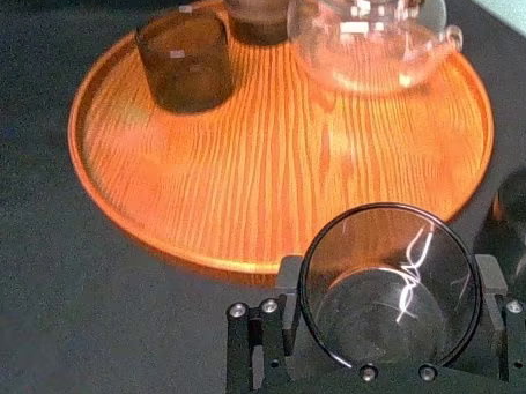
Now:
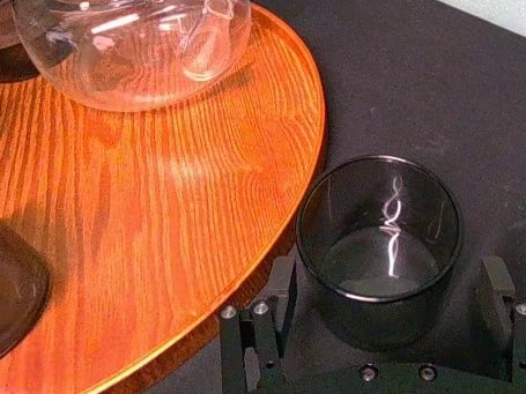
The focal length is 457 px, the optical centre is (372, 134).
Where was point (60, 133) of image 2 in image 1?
[291, 93]
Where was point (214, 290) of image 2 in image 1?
hidden
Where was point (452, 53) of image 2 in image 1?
out of view
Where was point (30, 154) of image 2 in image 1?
[271, 102]
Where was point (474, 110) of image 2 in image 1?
out of view
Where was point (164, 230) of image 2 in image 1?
[368, 181]
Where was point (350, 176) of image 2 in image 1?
out of view
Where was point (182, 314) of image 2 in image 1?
hidden
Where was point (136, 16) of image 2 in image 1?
[384, 27]
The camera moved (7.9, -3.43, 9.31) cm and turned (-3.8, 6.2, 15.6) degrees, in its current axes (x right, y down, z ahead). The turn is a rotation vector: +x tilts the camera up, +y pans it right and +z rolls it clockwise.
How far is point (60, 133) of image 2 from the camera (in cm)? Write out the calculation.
Same point in image 1: (291, 93)
Lens distortion: small
Without the rotation = (291, 93) rotated by (3.8, -6.2, -15.6) degrees = (226, 92)
Disparity in x = 226 - 60 = 166 px
Pixels from centre = 226 - 372 = -146 px
Depth = (focal length · move right - pixels from centre · move ahead) / disparity = (457 · 7.9 - (-146) · 9.31) / 166 = (3610.3 - (-1359.26)) / 166 = 4969.56 / 166 = 29.9 cm
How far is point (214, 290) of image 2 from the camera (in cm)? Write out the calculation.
Same point in image 1: hidden, so can't triangulate
Depth by eye ≈ 21.8 cm
